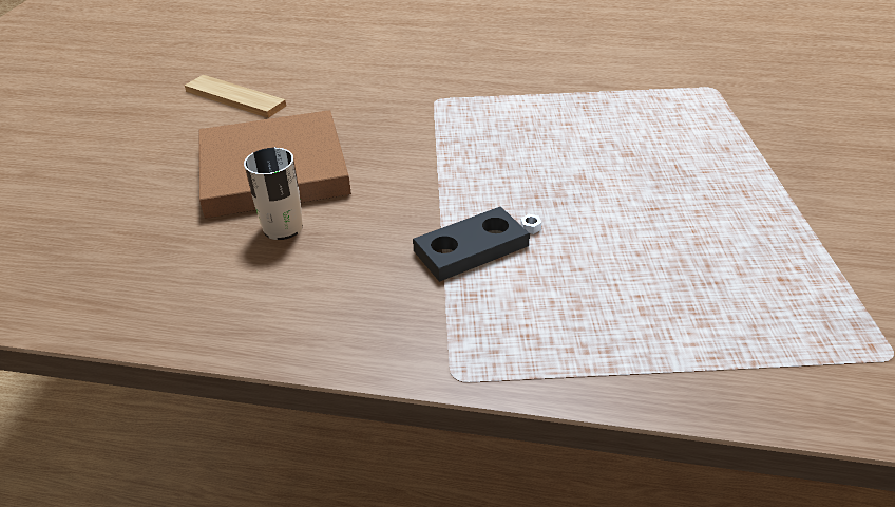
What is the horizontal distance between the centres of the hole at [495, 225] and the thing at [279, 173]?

0.187 m

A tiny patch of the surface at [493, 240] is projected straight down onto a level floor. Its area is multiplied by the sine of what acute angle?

89 degrees

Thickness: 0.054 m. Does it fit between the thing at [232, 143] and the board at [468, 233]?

Yes

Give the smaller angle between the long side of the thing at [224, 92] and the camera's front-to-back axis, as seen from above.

58 degrees

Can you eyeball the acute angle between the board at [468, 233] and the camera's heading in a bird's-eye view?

62 degrees

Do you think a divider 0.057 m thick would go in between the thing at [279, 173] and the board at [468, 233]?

Yes

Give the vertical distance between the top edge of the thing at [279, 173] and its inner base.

0.065 m

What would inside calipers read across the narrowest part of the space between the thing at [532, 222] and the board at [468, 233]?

0.006 m

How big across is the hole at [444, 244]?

0.022 m

